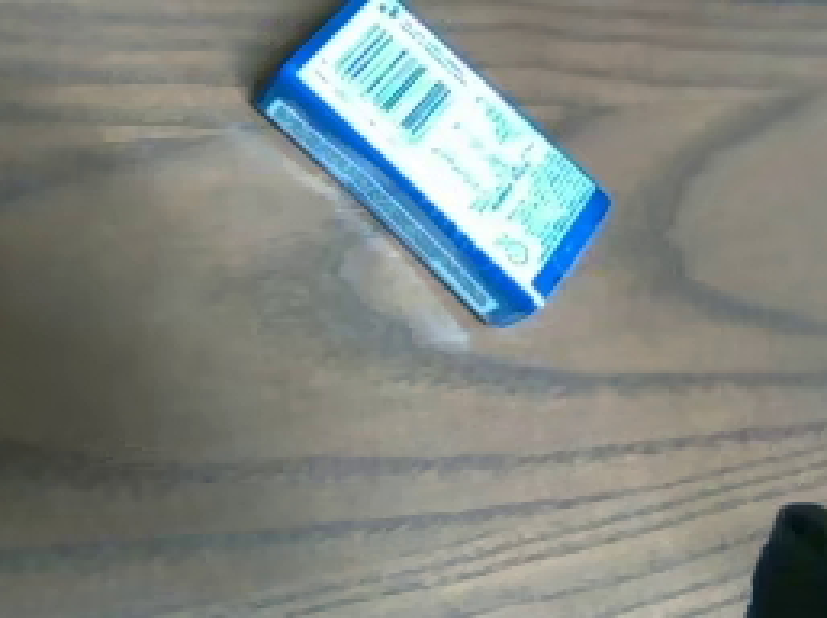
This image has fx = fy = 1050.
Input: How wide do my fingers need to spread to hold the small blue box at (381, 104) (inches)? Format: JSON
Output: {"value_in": 1.5}
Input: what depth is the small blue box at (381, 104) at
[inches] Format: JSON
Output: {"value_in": 9.0}
